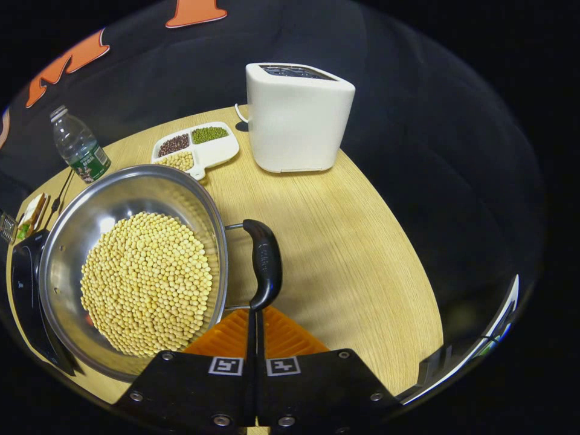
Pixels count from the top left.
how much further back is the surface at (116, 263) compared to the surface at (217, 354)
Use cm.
10.8

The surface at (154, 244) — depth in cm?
19.9

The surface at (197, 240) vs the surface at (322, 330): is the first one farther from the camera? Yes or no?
yes

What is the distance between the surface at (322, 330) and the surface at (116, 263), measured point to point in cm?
26.7

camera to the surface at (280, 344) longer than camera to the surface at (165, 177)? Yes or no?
no

